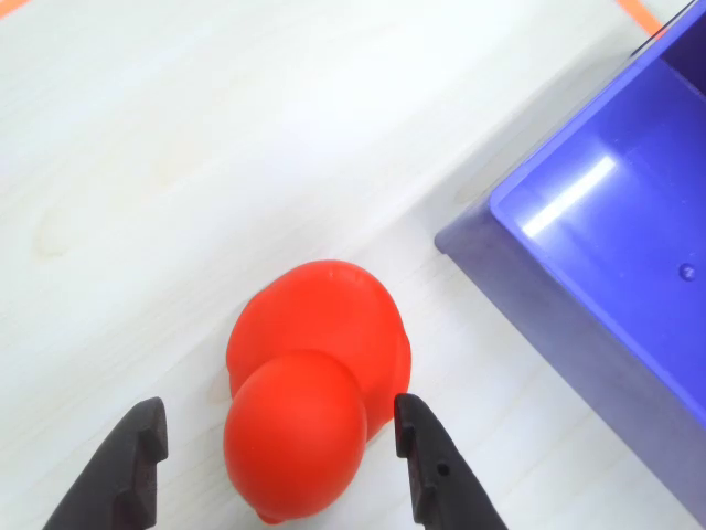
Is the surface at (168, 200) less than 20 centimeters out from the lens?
Yes
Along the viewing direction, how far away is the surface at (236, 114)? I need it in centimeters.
Approximately 10.9 centimeters
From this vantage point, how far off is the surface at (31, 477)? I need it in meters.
Approximately 0.091 meters
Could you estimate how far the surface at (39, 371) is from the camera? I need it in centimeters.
Approximately 9.6 centimeters
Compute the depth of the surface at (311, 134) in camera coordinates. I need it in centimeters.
Approximately 10.8 centimeters
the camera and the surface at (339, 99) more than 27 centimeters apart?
No
